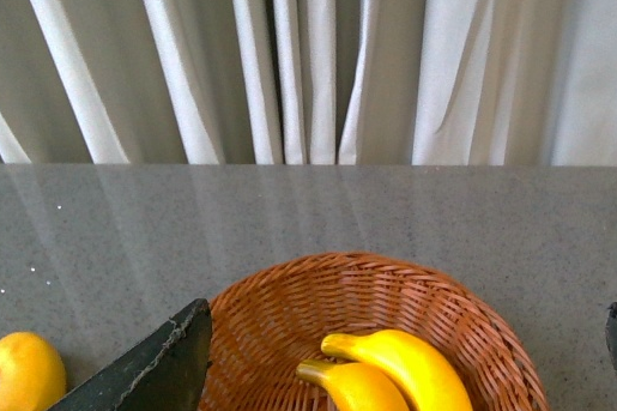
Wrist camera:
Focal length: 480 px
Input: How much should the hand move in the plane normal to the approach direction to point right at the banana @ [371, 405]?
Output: Move the gripper 0.7 centimeters left and 17.5 centimeters down.
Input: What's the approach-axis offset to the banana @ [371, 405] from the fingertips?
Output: Still 11.2 centimeters.
